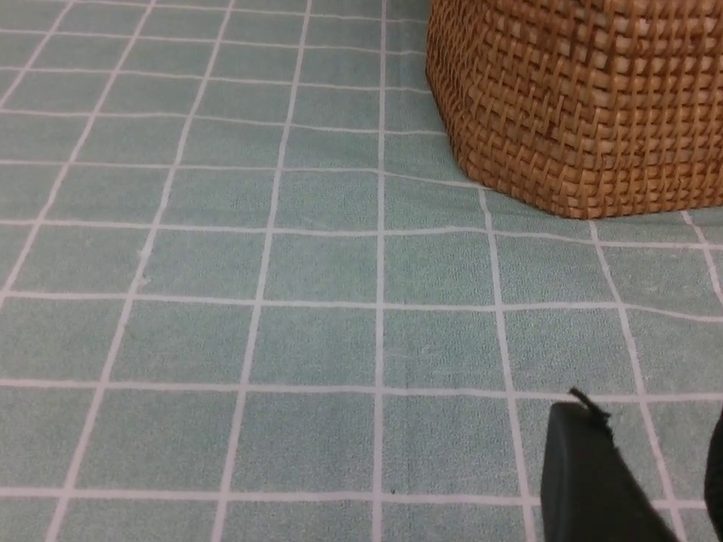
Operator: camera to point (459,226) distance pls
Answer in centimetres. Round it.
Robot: 30 cm
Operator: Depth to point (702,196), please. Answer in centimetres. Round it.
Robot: 31 cm
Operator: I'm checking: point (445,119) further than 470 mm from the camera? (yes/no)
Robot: No
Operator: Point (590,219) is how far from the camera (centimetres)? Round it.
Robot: 31 cm
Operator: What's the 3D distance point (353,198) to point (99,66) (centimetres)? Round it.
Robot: 18 cm
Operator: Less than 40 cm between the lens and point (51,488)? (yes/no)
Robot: Yes
